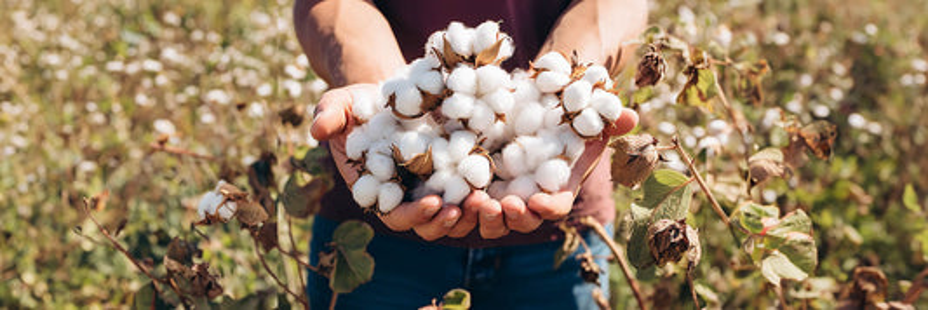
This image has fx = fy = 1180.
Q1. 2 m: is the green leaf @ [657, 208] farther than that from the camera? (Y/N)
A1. N

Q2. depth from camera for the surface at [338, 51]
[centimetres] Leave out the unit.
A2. 104.2

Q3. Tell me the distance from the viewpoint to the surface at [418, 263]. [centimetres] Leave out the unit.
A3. 111.9

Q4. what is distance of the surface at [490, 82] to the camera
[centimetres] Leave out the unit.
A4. 86.4

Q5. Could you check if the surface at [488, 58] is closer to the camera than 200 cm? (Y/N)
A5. Y

